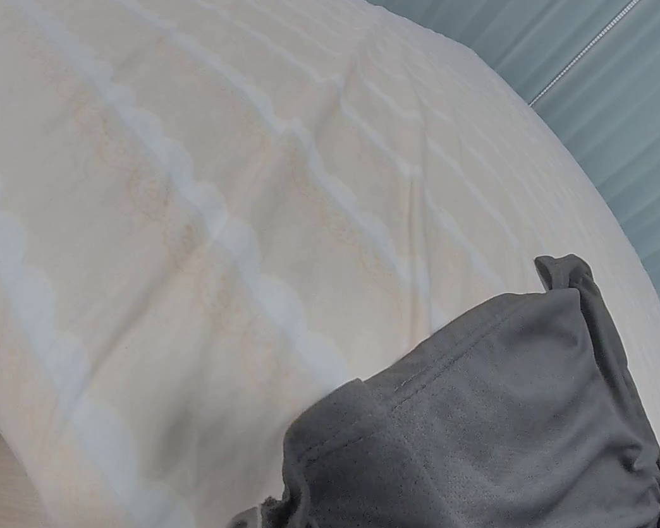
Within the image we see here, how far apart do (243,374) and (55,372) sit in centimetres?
6.0

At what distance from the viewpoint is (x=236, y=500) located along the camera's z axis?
7.7 centimetres

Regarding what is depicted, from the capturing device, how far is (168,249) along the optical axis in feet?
0.362

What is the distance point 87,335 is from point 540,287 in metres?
0.298

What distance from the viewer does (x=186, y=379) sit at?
0.294ft

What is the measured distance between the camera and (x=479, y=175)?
298 millimetres

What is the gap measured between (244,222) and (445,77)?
0.493m

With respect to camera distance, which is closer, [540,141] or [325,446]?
[325,446]

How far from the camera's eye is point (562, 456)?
5.88 inches

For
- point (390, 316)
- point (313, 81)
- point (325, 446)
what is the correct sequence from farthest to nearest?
1. point (313, 81)
2. point (390, 316)
3. point (325, 446)

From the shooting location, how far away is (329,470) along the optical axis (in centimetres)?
9.2

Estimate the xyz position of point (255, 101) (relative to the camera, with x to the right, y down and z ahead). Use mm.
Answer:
(-40, -98, 190)

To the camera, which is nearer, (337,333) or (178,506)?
(178,506)

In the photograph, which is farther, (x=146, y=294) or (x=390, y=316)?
(x=390, y=316)

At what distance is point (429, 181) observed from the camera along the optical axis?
0.235 m

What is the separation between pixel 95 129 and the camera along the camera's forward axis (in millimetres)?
124

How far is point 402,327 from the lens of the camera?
5.73 inches

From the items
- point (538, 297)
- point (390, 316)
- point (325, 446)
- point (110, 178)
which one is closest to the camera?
point (325, 446)

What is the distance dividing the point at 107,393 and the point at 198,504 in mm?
43

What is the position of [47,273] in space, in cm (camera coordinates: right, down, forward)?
(-9.2, -0.2, 8.6)

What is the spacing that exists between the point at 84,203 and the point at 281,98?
0.460ft

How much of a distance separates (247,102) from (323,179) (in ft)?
0.223

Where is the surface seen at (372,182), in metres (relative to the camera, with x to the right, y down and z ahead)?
(0.025, -0.048, 0.198)
